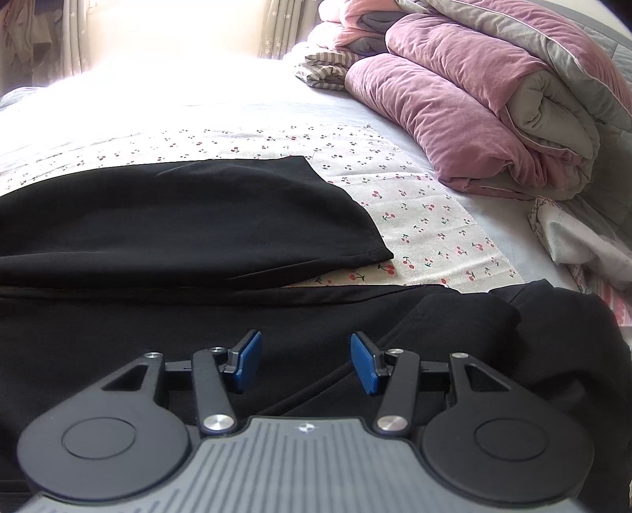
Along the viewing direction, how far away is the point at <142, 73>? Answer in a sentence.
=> The distance between the lens and the point at <142, 73> is 77.3 centimetres.
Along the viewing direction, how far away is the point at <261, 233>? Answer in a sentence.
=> The distance between the lens and the point at <261, 233> is 27.4 centimetres.
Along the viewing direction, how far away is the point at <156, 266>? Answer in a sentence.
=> The distance between the lens and the point at <156, 266> is 21.1 centimetres.
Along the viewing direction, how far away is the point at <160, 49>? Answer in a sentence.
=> The distance between the lens and the point at <160, 49> is 149.8 centimetres.
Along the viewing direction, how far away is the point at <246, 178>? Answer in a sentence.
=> The distance between the lens and the point at <246, 178> is 31.6 centimetres.
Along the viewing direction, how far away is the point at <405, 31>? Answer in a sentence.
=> The distance between the lens and the point at <405, 31> is 52.8 centimetres.
